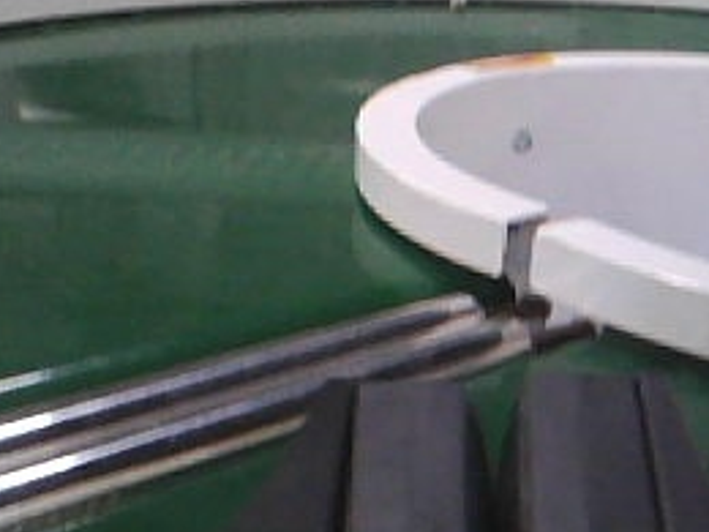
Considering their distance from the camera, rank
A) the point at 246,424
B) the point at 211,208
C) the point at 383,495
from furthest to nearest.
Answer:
1. the point at 211,208
2. the point at 246,424
3. the point at 383,495

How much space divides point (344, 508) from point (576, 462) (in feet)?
0.059

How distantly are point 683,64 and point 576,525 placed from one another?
3.552 feet

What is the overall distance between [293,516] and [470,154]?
3.046 ft

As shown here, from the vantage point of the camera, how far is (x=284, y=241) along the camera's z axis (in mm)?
769

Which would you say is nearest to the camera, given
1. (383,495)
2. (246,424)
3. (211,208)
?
(383,495)

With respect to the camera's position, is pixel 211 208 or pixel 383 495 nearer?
pixel 383 495

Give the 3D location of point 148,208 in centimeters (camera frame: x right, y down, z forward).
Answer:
(-12.2, -3.5, 81.7)

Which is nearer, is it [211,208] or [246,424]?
[246,424]

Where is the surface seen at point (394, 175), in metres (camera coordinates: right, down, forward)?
(0.022, -0.052, 0.774)

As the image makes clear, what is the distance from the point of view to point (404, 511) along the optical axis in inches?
3.91

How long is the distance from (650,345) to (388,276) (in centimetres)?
15.3

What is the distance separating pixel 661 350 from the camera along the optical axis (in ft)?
2.100

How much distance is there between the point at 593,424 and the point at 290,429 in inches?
18.71

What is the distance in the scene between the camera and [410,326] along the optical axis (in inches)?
26.21

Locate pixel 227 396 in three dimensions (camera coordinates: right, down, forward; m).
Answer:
(-0.054, 0.055, 0.593)

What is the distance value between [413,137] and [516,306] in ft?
0.630

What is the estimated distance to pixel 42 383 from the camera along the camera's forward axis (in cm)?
60.0

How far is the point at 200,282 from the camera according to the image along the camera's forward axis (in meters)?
0.708

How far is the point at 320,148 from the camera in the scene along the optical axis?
0.952 meters

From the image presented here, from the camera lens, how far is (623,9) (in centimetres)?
163.7

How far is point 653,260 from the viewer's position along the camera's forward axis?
2.118ft

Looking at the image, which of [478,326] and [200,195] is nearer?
[478,326]
